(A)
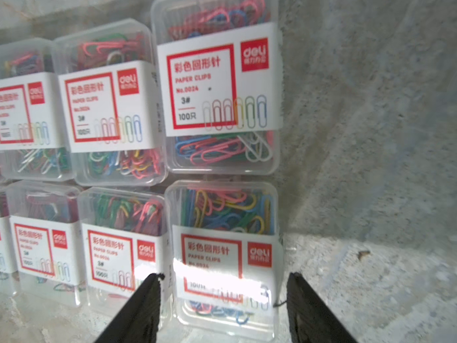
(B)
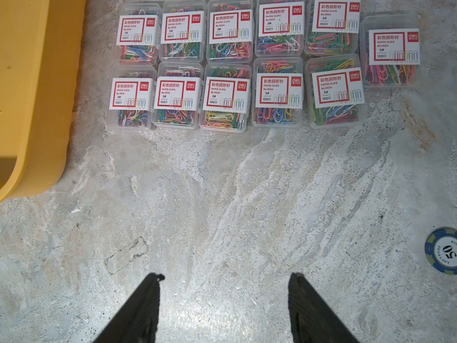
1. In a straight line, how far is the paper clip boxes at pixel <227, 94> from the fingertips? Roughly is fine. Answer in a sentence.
The Euclidean distance from the gripper fingertips to the paper clip boxes at pixel <227, 94> is 7 in.
